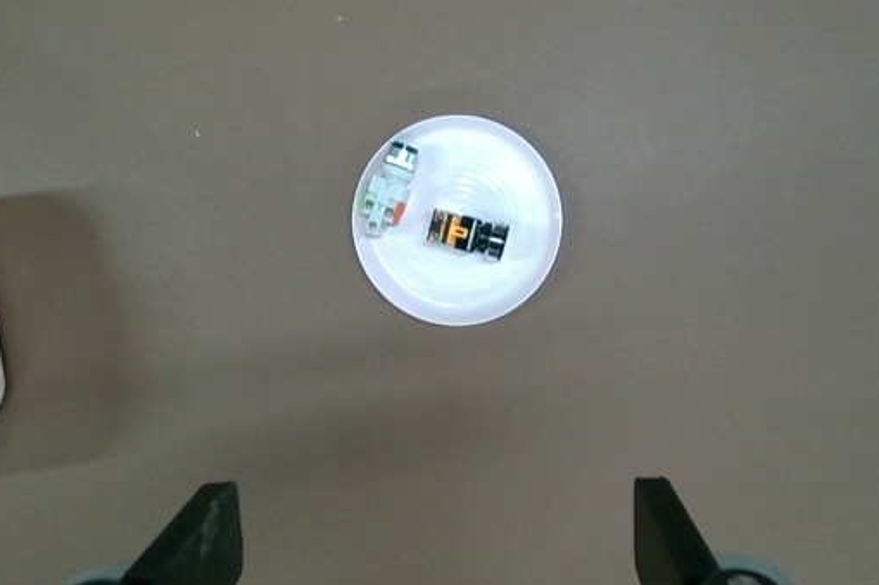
How far does the pink plate near 463,294 lie from the point of view of this shot? roughly 0.602 metres
The switch near 467,235 — how much sideways and how much up or down to line up? right 0.003 metres / up 0.024 metres
How far does the hand have to reach forward to get level with the switch near 467,235? roughly 0.411 metres
